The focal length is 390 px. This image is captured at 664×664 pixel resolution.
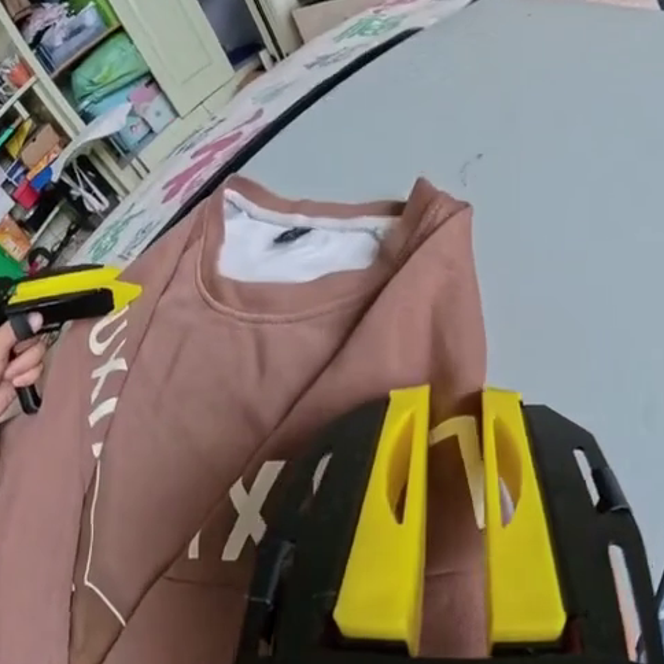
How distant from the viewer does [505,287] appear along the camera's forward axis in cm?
27.7

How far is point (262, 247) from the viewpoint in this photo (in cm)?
42.5

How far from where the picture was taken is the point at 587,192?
0.299 metres

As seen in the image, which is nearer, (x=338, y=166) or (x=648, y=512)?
(x=648, y=512)

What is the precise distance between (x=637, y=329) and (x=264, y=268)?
0.339 metres

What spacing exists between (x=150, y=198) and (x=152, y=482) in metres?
0.639

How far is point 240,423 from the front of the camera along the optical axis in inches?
11.85

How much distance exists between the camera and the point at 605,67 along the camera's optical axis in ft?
1.414

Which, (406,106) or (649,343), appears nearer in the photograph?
(649,343)

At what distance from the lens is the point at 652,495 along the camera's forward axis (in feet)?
0.507

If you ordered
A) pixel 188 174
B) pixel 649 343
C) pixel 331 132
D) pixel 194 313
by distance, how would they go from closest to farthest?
pixel 649 343 < pixel 194 313 < pixel 331 132 < pixel 188 174

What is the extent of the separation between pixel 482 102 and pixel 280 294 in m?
0.376

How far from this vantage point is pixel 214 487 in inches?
11.06

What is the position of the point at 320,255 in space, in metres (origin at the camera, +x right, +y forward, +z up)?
(-0.013, 0.375, 0.072)

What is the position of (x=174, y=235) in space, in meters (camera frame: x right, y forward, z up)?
(-0.195, 0.469, 0.120)

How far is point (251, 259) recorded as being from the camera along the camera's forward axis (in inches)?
16.47

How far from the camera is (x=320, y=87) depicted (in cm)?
71.5

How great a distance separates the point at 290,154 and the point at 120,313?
1.015ft

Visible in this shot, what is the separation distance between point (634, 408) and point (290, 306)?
278 millimetres

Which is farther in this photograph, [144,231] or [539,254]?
[144,231]

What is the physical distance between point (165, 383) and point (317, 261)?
18.3 centimetres

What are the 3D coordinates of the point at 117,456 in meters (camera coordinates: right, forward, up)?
(-0.218, 0.351, -0.108)

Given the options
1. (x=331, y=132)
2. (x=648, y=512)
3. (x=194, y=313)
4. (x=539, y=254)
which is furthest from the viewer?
(x=331, y=132)
